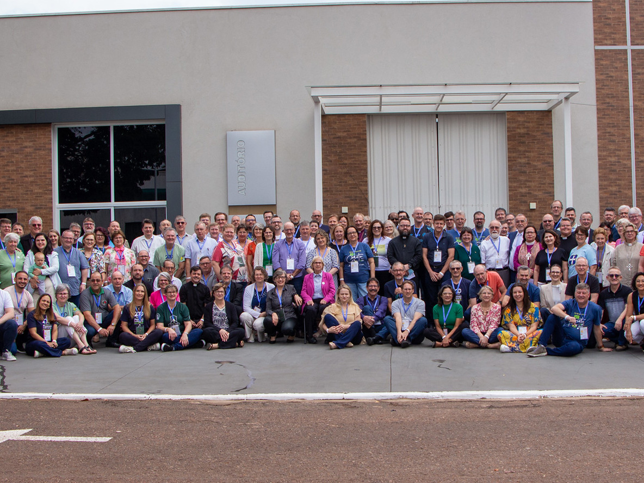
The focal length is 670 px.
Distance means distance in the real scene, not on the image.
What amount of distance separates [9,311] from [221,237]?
3462mm

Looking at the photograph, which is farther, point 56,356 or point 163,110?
point 163,110

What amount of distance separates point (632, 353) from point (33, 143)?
1559cm

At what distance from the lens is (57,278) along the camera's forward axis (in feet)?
36.3

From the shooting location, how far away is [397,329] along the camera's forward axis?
10.2 meters

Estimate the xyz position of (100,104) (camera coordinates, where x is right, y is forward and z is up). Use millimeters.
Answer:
(-5742, 18150, 3571)

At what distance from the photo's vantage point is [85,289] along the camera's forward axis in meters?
11.1

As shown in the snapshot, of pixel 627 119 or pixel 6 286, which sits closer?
pixel 6 286

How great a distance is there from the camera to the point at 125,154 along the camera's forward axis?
18.3 m

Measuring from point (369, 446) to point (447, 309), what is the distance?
5.24 meters

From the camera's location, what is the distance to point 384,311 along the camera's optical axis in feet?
35.4

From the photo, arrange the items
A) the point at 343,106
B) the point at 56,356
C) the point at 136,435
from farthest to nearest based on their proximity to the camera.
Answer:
the point at 343,106 → the point at 56,356 → the point at 136,435

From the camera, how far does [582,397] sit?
22.5 ft

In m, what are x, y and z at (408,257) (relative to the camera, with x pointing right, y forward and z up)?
(1.44, 11.13, -0.26)

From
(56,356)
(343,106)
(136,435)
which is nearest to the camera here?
(136,435)

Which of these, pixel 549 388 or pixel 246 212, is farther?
pixel 246 212

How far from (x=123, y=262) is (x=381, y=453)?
7.71m

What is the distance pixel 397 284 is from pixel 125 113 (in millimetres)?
10385

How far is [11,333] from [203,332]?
270cm

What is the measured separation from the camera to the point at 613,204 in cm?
1703

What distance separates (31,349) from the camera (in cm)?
1037

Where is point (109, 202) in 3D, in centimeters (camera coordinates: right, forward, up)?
(-560, 1835, 104)

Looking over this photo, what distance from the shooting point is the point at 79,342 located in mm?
10595
